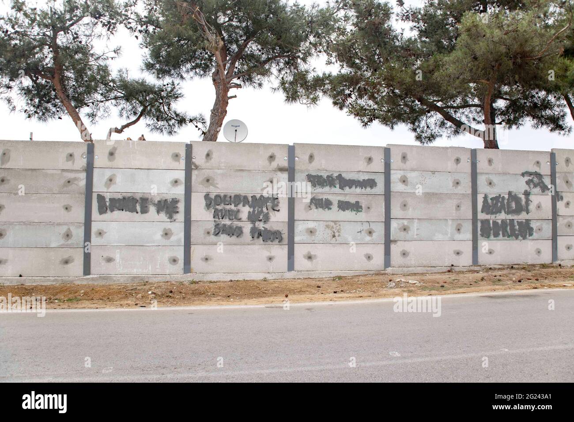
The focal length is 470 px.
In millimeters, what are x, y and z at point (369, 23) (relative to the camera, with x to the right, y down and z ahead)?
(2796, -6378, 16000)

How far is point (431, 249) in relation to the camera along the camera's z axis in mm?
11438

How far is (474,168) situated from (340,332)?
7476 millimetres

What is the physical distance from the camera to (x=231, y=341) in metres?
5.59

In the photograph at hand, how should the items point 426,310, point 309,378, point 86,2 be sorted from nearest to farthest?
point 309,378
point 426,310
point 86,2

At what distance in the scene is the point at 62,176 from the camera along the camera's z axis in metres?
10.1

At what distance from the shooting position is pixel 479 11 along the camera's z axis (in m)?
16.1

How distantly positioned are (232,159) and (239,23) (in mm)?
6725

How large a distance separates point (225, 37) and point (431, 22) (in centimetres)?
722

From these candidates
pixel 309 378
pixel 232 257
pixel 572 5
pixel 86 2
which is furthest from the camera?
pixel 86 2

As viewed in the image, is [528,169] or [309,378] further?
[528,169]

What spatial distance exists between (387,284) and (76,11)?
12823 millimetres

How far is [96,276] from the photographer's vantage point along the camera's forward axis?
1003 centimetres

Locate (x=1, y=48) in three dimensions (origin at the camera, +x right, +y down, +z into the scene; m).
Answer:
(-8.57, -4.87, 14.16)

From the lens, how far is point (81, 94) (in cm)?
1606

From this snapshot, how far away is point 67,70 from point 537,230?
1514cm

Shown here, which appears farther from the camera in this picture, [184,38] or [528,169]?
[184,38]

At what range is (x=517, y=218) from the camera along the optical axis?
12000 mm

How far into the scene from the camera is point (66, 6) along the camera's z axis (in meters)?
14.7

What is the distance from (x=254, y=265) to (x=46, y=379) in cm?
650

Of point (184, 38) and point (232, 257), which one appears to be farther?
point (184, 38)

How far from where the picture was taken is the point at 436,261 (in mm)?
11469
